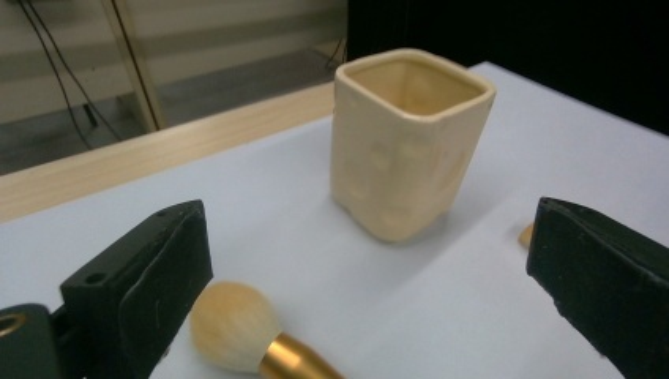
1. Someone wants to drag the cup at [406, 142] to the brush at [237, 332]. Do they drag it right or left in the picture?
Left
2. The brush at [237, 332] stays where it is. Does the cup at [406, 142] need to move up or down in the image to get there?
Down
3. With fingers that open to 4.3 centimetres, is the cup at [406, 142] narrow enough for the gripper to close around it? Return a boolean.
False
